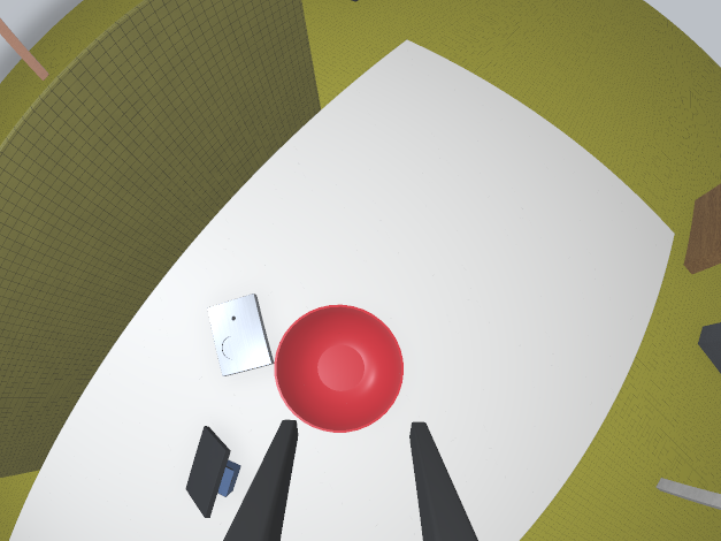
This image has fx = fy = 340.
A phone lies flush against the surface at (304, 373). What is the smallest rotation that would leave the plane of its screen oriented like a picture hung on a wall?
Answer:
Roughly 54 degrees
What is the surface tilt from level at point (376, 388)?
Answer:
Roughly 42 degrees
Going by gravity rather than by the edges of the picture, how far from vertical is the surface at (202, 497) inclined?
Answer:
Roughly 51 degrees
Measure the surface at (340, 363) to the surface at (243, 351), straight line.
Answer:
Roughly 13.9 centimetres
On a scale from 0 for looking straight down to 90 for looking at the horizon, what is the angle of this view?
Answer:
Roughly 15 degrees
